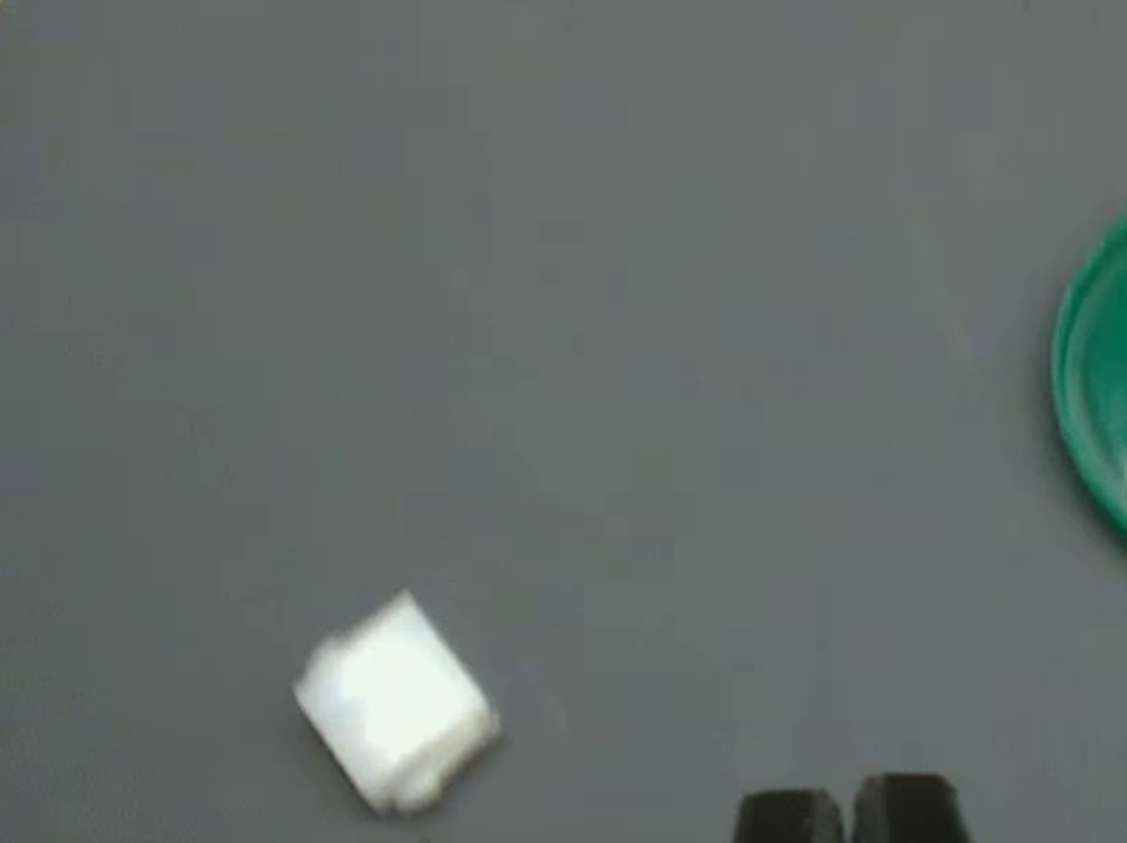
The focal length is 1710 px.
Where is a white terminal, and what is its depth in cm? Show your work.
Location: (397, 702)
Edges: (333, 753), (465, 666)
Span in the image = √((465 - 333)² + (753 - 666)²) = 158 px
Physical span ≈ 2.4 cm
Depth = focal length × physical span / span in the image = 1710 × 2.4 / 158 = 26.0 cm
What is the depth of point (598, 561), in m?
0.298
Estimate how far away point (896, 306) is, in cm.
31.5
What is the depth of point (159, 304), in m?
0.338
